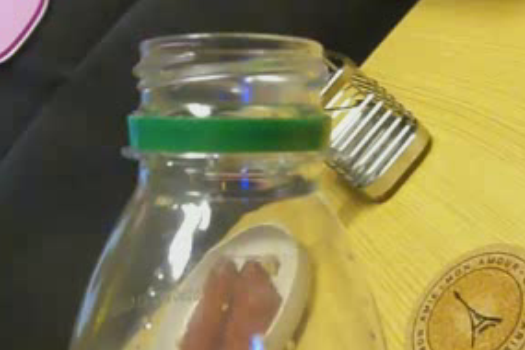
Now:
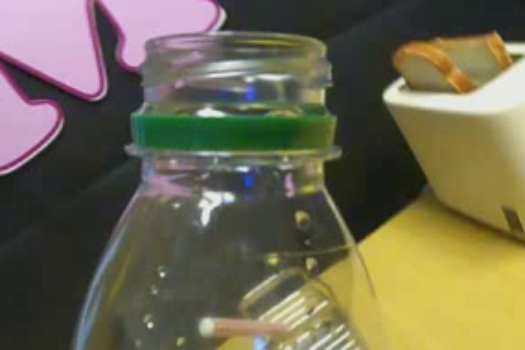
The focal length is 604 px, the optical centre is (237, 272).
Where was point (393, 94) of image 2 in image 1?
out of view
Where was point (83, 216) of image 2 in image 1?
[93, 81]
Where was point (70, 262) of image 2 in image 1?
[102, 127]
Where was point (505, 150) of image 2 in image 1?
out of view
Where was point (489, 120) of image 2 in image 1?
out of view
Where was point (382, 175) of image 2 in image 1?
out of view
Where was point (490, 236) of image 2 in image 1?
out of view
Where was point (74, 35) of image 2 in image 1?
out of view
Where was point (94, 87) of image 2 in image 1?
out of view
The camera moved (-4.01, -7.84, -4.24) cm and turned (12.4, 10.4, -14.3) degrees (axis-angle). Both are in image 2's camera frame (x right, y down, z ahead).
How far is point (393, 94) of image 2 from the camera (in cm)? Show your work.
Match in image 1: out of view, so can't triangulate
Estimated depth ≈ 60.2 cm
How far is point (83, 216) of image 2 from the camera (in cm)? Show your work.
Match in image 1: (93, 81)
Lens distortion: too large to triangulate
Estimated depth ≈ 67.3 cm
